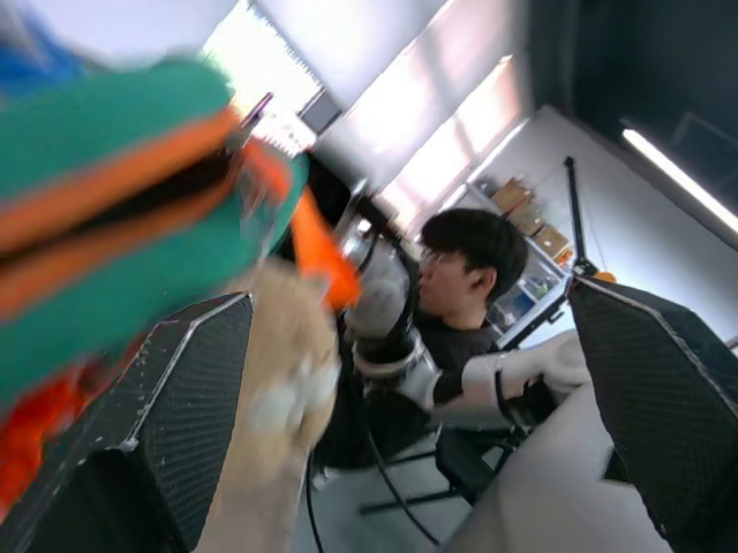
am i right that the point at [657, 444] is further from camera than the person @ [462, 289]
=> No.
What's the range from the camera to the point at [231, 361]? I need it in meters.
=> 0.093 meters.
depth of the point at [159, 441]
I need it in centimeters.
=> 6.2 centimeters.
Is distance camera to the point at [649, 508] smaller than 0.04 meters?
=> No.
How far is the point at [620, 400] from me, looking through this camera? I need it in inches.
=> 3.3 inches.
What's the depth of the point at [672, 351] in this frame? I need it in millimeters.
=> 70 millimeters.
